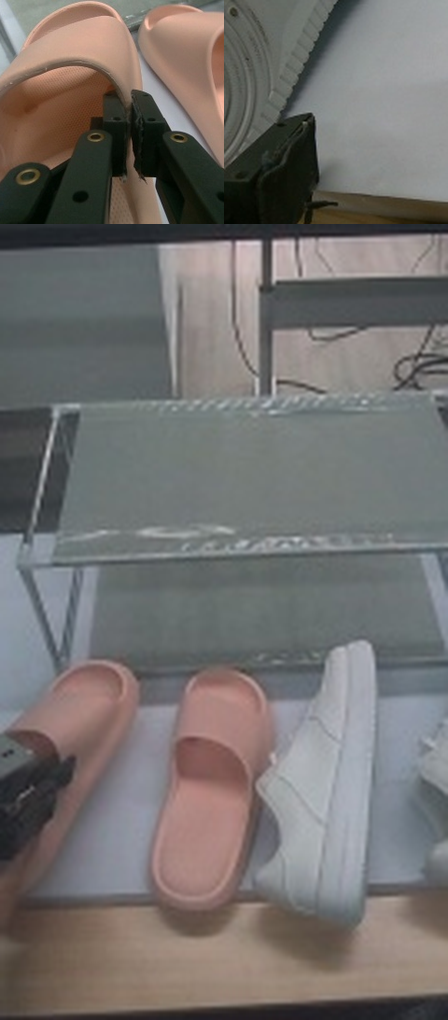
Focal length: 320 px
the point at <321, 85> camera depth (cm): 14.5
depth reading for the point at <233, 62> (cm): 11.5
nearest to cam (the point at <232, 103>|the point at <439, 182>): point at <439, 182>
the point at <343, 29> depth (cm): 16.3
